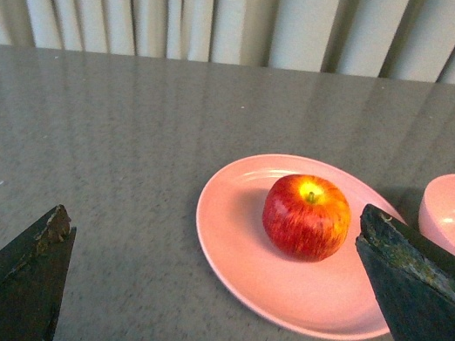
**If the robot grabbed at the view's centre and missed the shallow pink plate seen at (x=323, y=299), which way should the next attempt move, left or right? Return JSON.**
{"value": "right"}

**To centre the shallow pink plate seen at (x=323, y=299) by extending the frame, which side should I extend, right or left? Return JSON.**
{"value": "right"}

